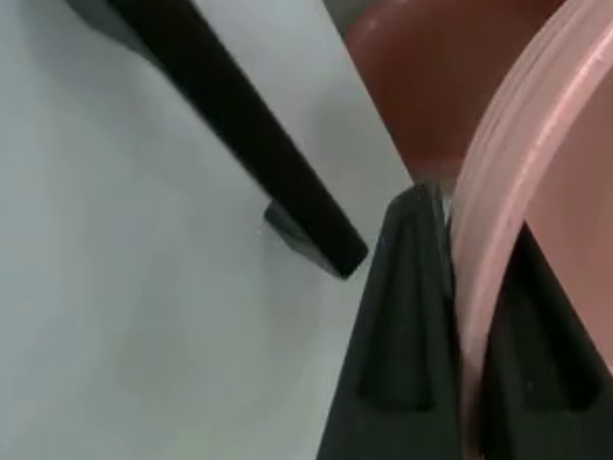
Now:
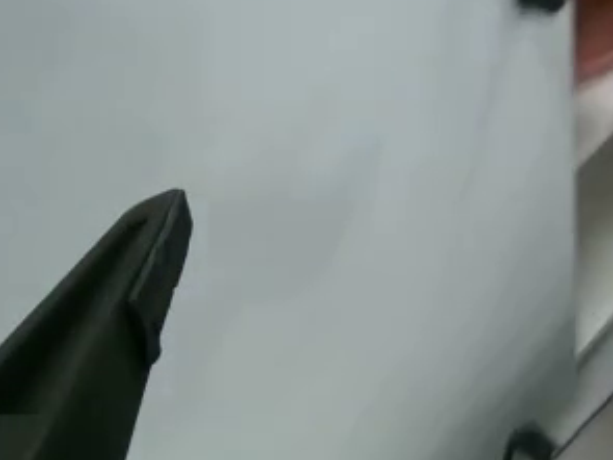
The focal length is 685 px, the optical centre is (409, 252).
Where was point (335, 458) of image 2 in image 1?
out of view
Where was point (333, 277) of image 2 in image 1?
out of view
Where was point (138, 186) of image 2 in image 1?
out of view
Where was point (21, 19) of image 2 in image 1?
out of view
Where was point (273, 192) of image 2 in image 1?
out of view
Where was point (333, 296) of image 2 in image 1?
out of view
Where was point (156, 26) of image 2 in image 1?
out of view
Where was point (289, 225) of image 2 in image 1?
out of view
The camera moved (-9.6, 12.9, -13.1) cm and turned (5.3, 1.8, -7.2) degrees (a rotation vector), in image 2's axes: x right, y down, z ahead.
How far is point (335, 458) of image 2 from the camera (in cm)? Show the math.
Match in image 1: out of view, so can't triangulate
Estimated depth: about 37.6 cm
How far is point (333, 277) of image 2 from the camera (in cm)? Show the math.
Match in image 1: out of view, so can't triangulate
Estimated depth: about 29.6 cm
